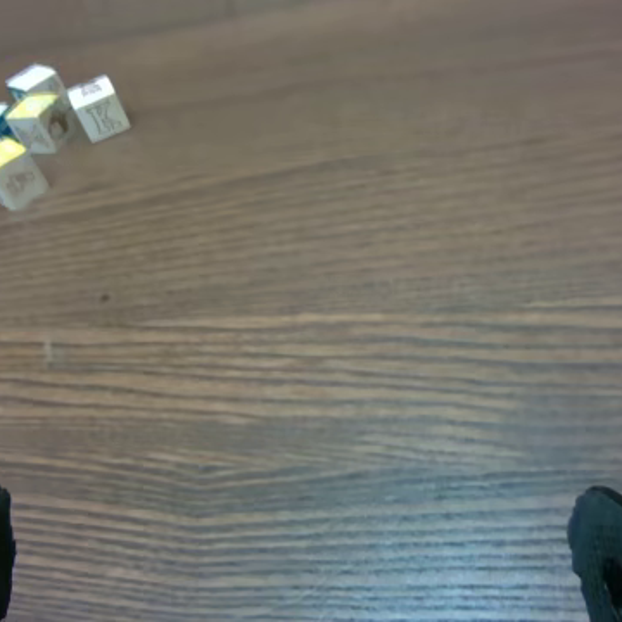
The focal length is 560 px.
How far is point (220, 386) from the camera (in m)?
0.231
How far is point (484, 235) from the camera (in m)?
0.260
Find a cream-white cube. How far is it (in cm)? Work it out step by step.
Pixel: (95, 102)
Opposite edges: (86, 83), (111, 136)
Apparent span = sqrt((111 - 86)**2 + (136 - 83)**2) = 59 px
Real span ~ 4.0 cm
Distance = focal length * real span / apparent span = 560 * 4.0 / 59 = 38.0 cm
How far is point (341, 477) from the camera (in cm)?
19.4
